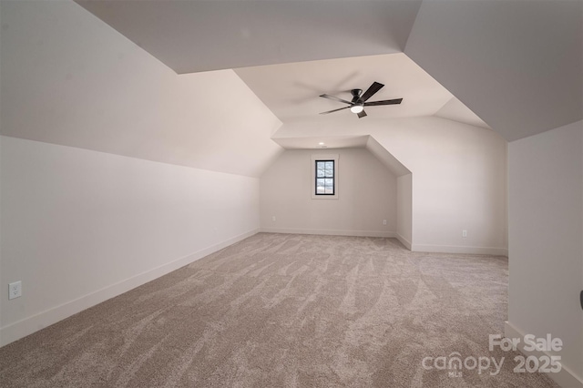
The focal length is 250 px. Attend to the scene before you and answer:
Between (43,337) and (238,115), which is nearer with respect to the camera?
(43,337)

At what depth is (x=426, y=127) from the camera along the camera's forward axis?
15.4 ft

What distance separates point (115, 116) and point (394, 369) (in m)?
3.10

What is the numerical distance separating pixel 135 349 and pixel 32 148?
1797 millimetres

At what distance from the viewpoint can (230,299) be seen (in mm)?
2645

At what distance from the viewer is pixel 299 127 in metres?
5.18

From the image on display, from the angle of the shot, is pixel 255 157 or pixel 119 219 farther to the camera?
pixel 255 157

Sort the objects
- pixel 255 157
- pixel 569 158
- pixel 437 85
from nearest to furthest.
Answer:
1. pixel 569 158
2. pixel 437 85
3. pixel 255 157

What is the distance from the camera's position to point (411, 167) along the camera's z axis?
4750 mm

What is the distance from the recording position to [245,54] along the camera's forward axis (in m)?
2.01

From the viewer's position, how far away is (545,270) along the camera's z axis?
157cm

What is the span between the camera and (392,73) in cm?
301

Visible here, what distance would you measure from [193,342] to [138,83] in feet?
7.40

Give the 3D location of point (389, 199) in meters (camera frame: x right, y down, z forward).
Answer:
(2.50, 0.13, 6.34)

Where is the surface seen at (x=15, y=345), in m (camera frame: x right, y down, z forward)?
(-2.06, 1.13, 1.85)

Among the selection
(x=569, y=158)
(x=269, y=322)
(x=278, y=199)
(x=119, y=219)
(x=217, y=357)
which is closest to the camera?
(x=569, y=158)

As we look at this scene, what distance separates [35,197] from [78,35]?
134cm

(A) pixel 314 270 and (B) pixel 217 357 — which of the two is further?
(A) pixel 314 270

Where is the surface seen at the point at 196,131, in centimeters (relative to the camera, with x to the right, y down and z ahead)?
(-131, -86, 341)

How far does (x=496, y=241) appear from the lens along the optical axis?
4523 mm

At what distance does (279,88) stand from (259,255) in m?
2.78

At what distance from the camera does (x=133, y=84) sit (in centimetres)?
223

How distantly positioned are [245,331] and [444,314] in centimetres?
184
